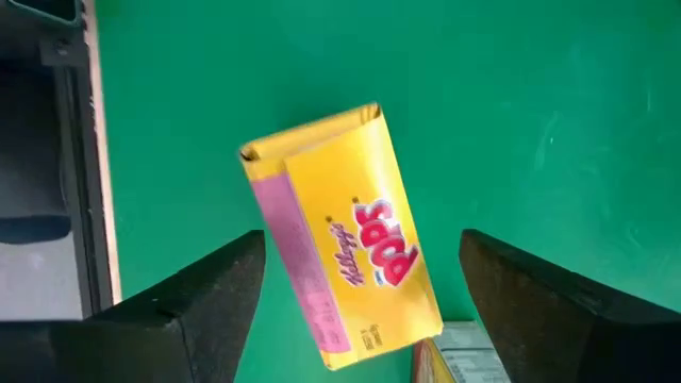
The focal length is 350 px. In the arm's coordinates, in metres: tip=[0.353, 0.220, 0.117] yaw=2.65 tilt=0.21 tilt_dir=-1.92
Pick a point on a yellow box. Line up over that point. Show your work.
Yellow box: pixel (322, 171)
Where the gripper would land: (374, 248)
Error right in the picture ≈ -0.015 m
Error up in the picture ≈ 0.025 m
Picture right, in the arm's axes = (cos(yaw), sin(yaw)) = (cos(2.65), sin(2.65)) = (-0.882, 0.472)
Picture up, in the arm's axes = (-sin(yaw), cos(yaw)) = (-0.472, -0.882)
Move = error right × picture right + error up × picture up = -0.015 × (-0.882, 0.472) + 0.025 × (-0.472, -0.882) = (0.001, -0.029) m
New position = tip + move = (0.353, 0.220) + (0.001, -0.029) = (0.354, 0.191) m
Length of the move = √(0.001² + (-0.029)²) = 0.029 m
Lined up to begin with (within 0.02 m)? 0.029 ≥ 0.02, so no
